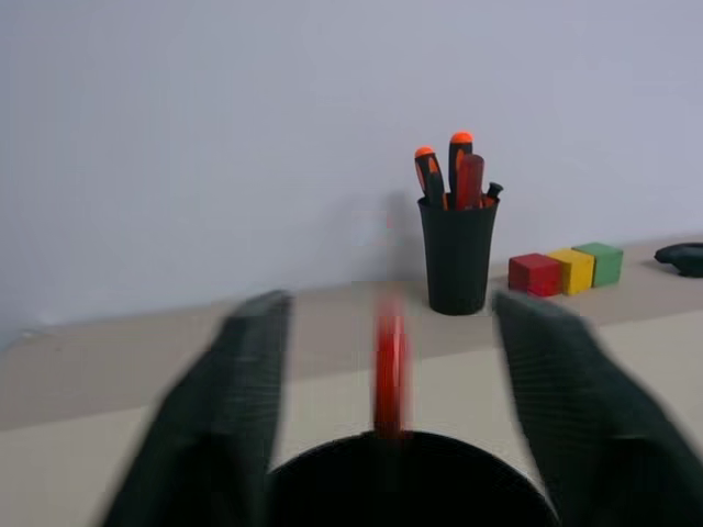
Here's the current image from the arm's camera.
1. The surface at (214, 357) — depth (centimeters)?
7.1 centimeters.
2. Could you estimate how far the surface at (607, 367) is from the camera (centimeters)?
6.8 centimeters.
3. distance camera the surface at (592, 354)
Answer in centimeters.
7.0 centimeters.
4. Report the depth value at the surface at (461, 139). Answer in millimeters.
440 millimeters.
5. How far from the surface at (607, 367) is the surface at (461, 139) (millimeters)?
405 millimeters.
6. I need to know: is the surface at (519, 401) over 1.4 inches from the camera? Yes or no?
Yes.
